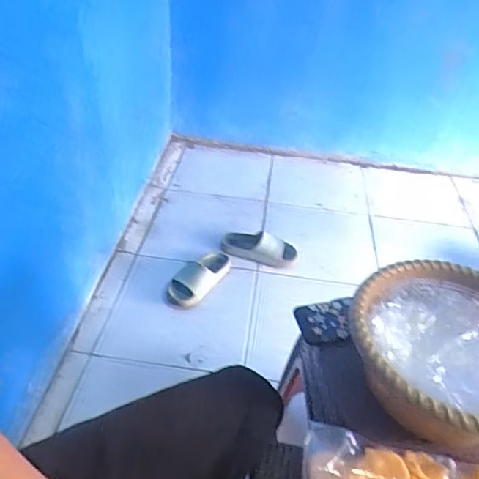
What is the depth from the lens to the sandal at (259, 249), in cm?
152.5
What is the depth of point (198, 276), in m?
1.356
